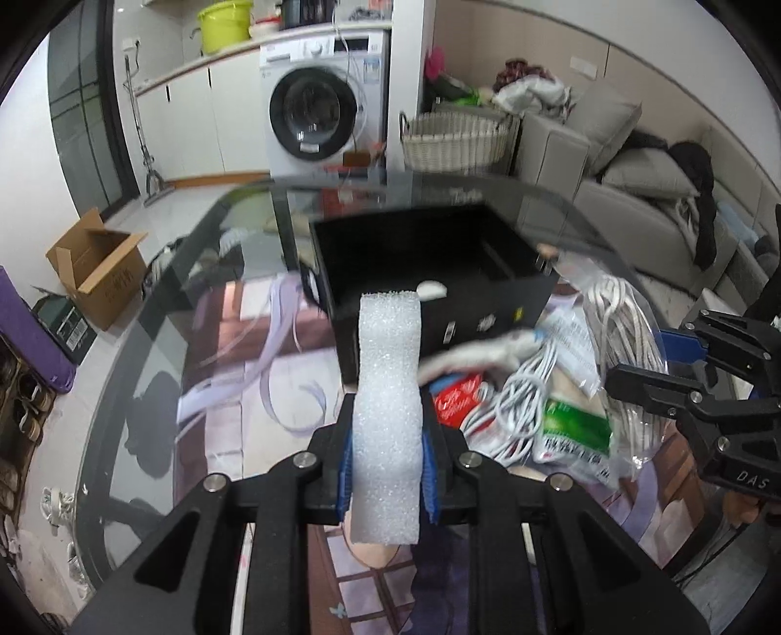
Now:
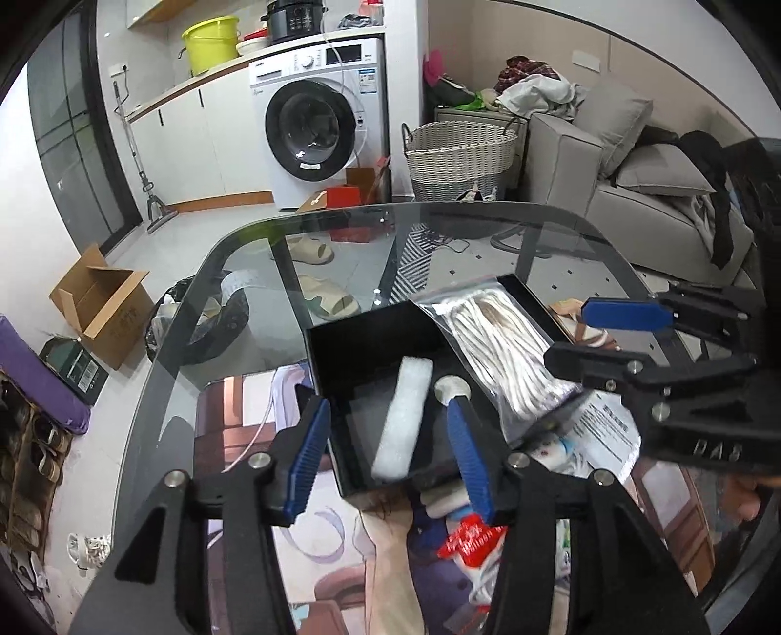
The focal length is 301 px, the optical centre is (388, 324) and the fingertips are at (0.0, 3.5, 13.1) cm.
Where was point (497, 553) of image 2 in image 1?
[475, 413]
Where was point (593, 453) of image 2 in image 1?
[563, 355]
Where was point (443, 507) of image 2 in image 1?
[424, 375]
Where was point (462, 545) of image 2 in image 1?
[441, 410]
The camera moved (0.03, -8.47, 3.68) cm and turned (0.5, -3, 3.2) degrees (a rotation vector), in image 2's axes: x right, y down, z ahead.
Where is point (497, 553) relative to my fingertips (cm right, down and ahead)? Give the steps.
In image 1: (475, 413)
Lens distortion: too large to triangulate
Depth ≈ 13.1 cm
Right of the camera ≈ 6.4 cm
Down from the camera ≈ 13.6 cm
Offset = (right, down, depth) - fingertips = (6.4, 13.6, 13.1) - (0.0, 3.5, 13.1) = (6.4, 10.1, 0.0) cm
Between the fingers? no
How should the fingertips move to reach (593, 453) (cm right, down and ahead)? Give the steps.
In image 1: (563, 355)
Lens distortion: too large to triangulate
Depth ≈ 19.3 cm
Right of the camera ≈ 17.4 cm
Down from the camera ≈ 10.9 cm
Offset = (right, down, depth) - fingertips = (17.4, 10.9, 19.3) - (0.0, 3.5, 13.1) = (17.4, 7.4, 6.2) cm
Between the fingers? no
